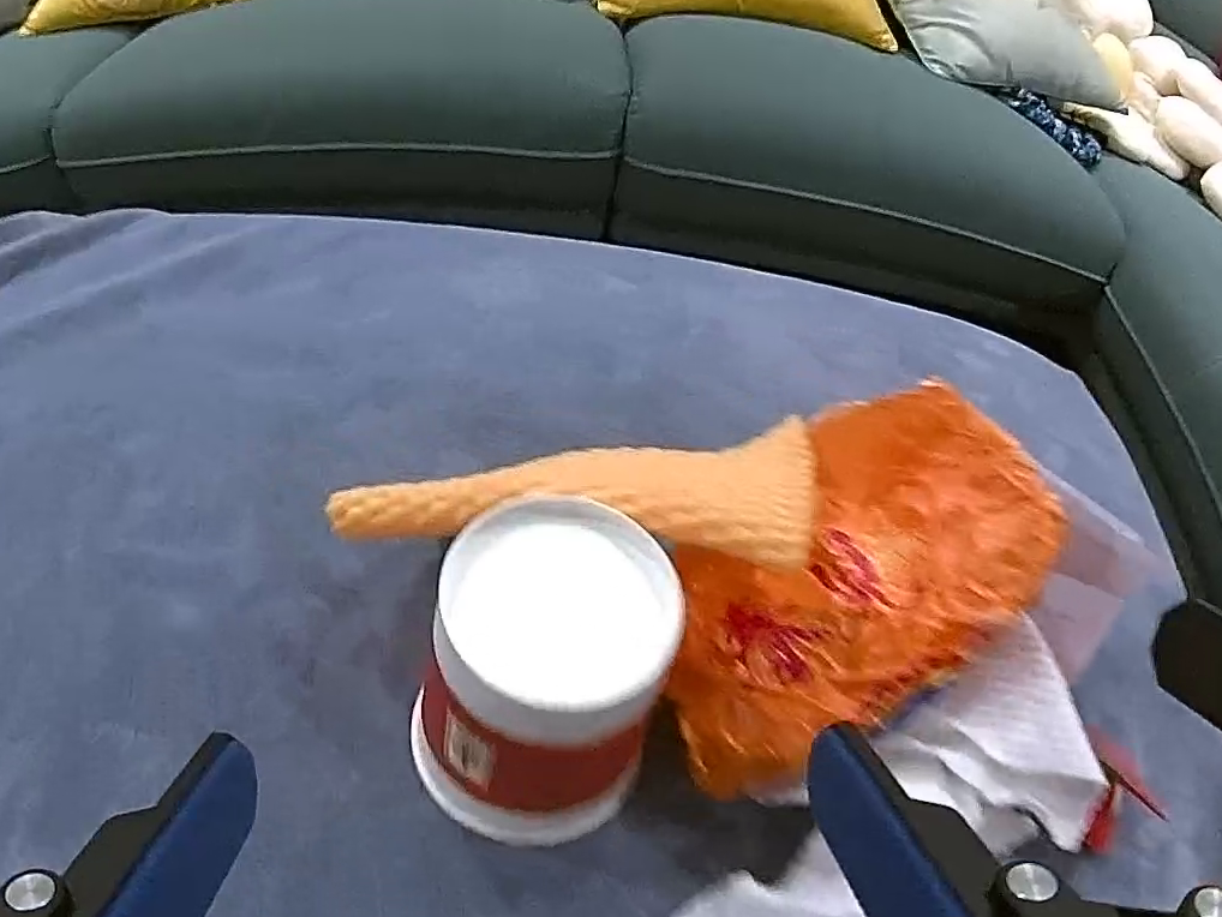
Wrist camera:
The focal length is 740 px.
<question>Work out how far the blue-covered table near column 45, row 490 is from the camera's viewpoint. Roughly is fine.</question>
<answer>26 centimeters.</answer>
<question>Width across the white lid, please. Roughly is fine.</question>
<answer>5 centimeters.</answer>
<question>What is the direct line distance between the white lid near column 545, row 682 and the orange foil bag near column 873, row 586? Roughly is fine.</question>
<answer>11 centimeters.</answer>
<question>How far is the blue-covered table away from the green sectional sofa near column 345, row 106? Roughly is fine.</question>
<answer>62 centimeters.</answer>
